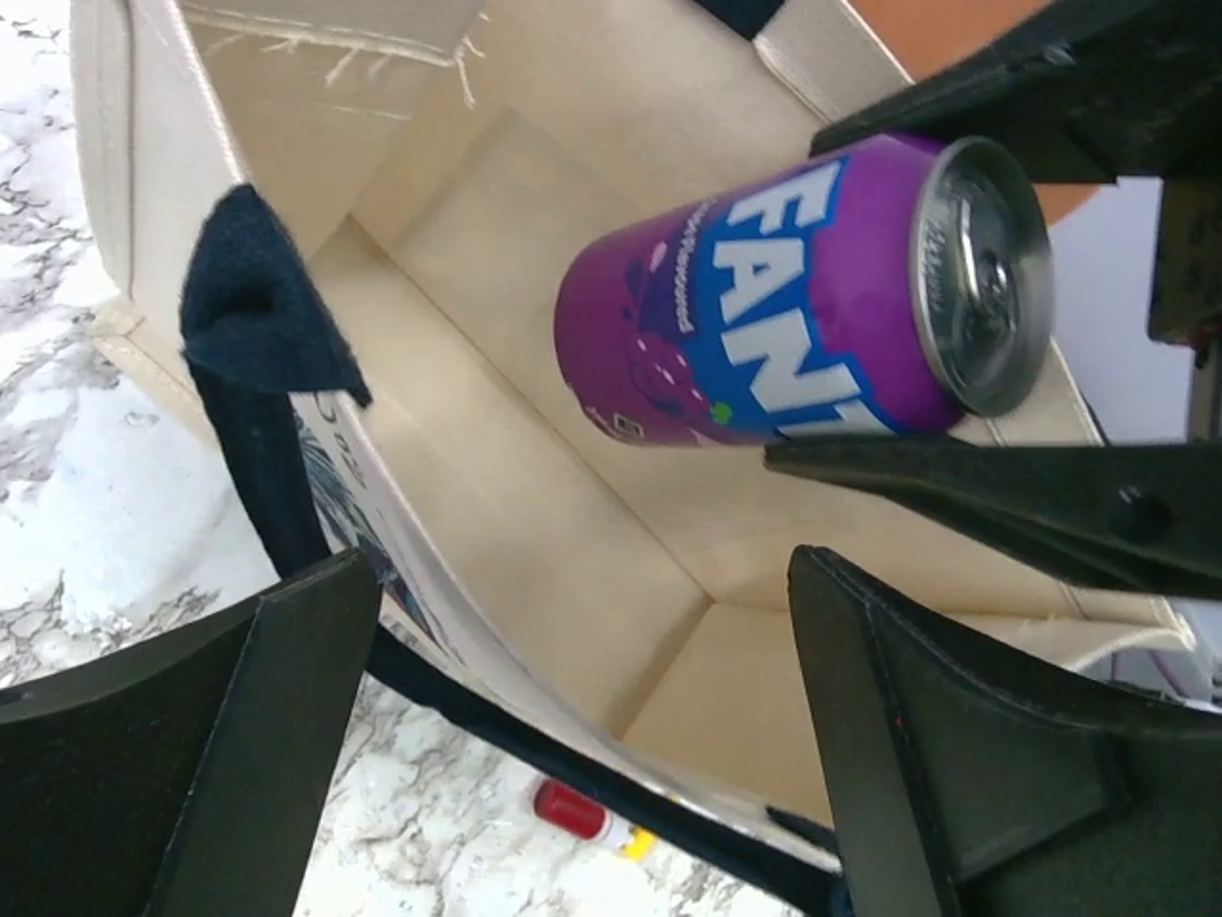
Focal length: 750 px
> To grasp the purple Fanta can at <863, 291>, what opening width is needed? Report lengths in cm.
About 5.5 centimetres, judging by the image.
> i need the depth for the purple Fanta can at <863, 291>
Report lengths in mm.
Depth: 134 millimetres.
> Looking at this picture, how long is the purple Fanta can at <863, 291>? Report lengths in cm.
That's around 11.8 centimetres.
